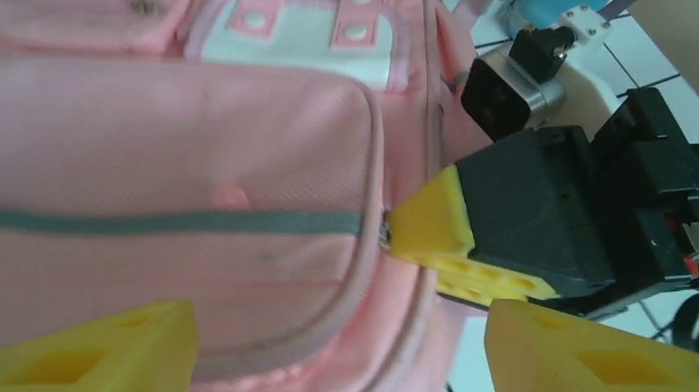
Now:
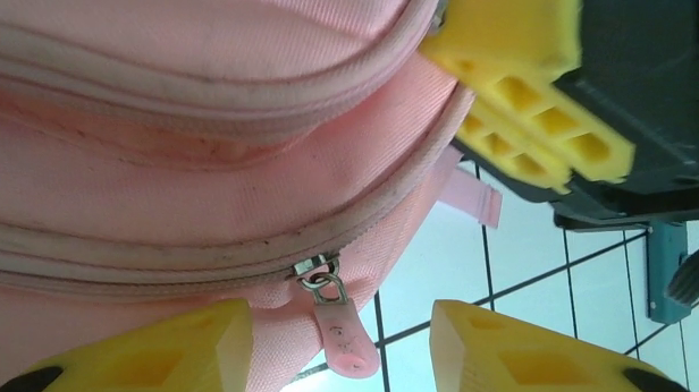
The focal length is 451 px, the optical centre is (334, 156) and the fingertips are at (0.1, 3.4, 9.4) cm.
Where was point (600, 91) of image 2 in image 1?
[494, 255]
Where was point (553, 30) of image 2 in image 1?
[452, 227]
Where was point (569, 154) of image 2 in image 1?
[516, 288]
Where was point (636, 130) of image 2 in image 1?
[532, 271]
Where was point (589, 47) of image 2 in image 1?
[477, 229]
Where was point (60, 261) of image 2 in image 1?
out of view
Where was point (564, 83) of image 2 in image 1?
[472, 257]
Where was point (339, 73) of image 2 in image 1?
[328, 313]
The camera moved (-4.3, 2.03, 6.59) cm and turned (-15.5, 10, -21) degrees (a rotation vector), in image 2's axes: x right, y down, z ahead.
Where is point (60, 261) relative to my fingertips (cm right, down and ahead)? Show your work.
In image 1: out of view, so can't triangulate
Estimated depth ≈ 8.8 cm
Right of the camera = (x − centre x) × depth / focal length = (60 − 334) × 8.8 / 451 = -5.3 cm
Down from the camera = (y − centre y) × depth / focal length = (261 − 156) × 8.8 / 451 = 2.0 cm
From the fingertips = (right, down, depth) − fingertips = (-5.3, 2.0, 8.8) − (0.1, 3.4, 9.4) = (-5.4, -1.4, -0.6) cm
Would closing now pinch that exact spot? no
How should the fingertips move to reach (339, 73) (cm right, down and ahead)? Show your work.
In image 1: (328, 313)
Lens distortion: small
Without the rotation = (328, 313) rotated by (15.5, -10, 21) degrees = (219, 163)
Disparity in x = 219 − 339 = -120 px
Pixels from centre = 219 − 334 = -115 px
Depth = (focal length × move right − pixels from centre × move ahead) / disparity = (451 × (-4.3) − (-115) × 6.59) / (-120) = (-1939.3 − (-757.85)) / (-120) = -1181.45 / (-120) = 9.8 cm
Right of the camera = (x − centre x) × depth / focal length = (339 − 334) × 9.8 / 451 = 0.1 cm
Down from the camera = (y − centre y) × depth / focal length = (73 − 156) × 9.8 / 451 = -1.8 cm
From the fingertips = (right, down, depth) − fingertips = (0.1, -1.8, 9.8) − (0.1, 3.4, 9.4) = (0.0, -5.2, 0.4) cm
Would closing now pinch that exact spot? no
